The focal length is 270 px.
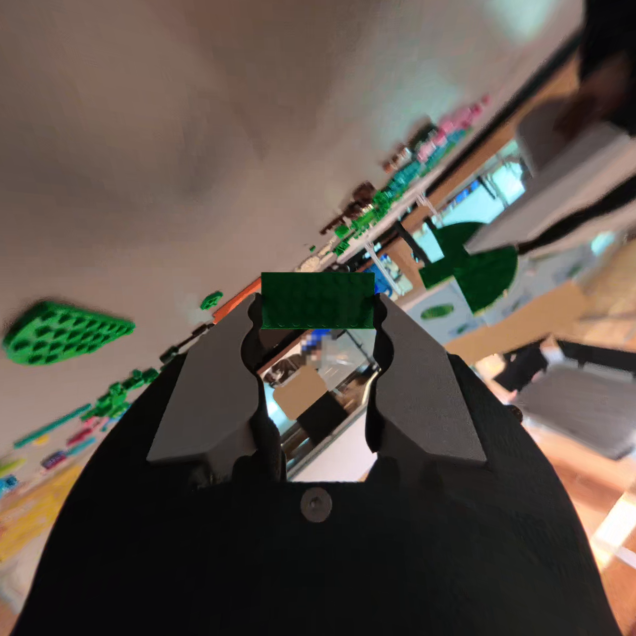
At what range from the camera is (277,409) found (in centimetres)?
392.4

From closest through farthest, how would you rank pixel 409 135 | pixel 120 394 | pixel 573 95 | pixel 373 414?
pixel 373 414 → pixel 573 95 → pixel 409 135 → pixel 120 394

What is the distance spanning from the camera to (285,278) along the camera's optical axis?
0.489 ft

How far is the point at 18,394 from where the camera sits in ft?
0.443

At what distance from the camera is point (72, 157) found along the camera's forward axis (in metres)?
0.061

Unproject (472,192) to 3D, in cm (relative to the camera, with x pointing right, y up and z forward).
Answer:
(241.8, 196.4, 419.5)

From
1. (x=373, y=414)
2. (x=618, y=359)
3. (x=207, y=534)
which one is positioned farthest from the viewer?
(x=618, y=359)

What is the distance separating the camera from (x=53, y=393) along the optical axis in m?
0.164

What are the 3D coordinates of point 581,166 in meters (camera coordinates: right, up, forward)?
(0.105, 0.060, 0.106)

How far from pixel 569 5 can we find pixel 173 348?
17.60 inches

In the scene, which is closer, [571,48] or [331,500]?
[331,500]

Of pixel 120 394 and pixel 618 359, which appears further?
pixel 618 359

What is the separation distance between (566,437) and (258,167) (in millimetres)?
834

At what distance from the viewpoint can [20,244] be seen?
7.0 cm

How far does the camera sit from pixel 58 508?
1.434 ft

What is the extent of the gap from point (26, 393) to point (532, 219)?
264 mm

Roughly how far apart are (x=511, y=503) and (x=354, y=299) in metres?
0.109

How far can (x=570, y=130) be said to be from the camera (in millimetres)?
119

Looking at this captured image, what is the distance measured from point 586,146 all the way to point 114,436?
187mm

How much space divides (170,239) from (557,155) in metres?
0.175

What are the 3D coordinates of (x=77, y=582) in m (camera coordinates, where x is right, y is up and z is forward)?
(-0.039, -0.043, 0.044)

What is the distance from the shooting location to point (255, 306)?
0.120m
